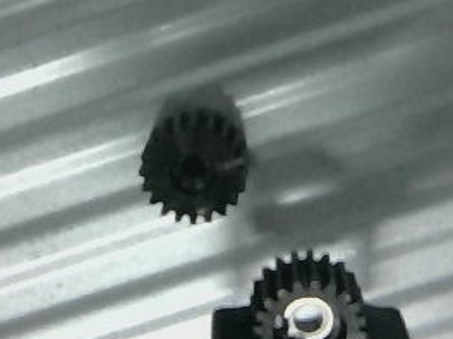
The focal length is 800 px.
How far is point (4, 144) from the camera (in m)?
0.167
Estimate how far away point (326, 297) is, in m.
0.147
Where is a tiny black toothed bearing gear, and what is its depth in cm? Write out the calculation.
Pixel: (306, 300)
Opposite edges: (255, 321), (361, 310)
Span in pixels = √((361 - 255)² + (321 - 310)²) = 107 px
Real span ≈ 1.9 cm
Distance from the camera = focal length · real span / span in pixels = 800 · 1.9 / 107 = 14.2 cm
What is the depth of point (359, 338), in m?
0.144
